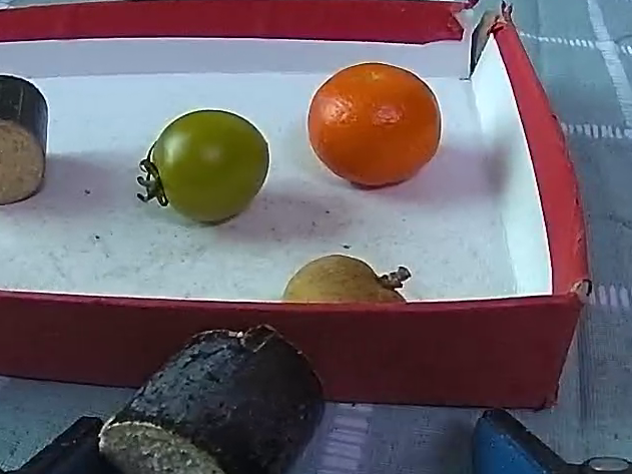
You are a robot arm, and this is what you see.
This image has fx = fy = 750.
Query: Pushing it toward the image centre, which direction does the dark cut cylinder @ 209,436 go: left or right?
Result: right
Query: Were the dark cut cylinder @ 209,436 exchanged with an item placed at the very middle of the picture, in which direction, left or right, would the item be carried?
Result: left
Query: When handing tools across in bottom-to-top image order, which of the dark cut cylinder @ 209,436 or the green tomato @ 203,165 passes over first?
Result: the dark cut cylinder
